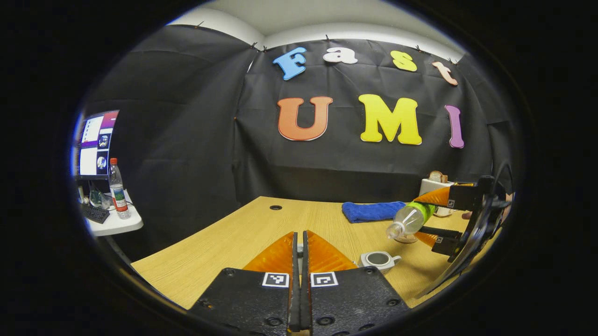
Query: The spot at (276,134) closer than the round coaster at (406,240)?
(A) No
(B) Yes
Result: A
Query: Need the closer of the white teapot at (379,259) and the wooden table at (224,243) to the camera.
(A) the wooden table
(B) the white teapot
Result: B
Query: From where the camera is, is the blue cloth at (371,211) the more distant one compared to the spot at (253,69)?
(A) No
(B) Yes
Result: A
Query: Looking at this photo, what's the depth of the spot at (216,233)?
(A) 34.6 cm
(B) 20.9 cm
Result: A
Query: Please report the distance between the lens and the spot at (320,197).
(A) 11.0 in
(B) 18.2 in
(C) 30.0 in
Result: C
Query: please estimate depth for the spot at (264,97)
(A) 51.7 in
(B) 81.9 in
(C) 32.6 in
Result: C
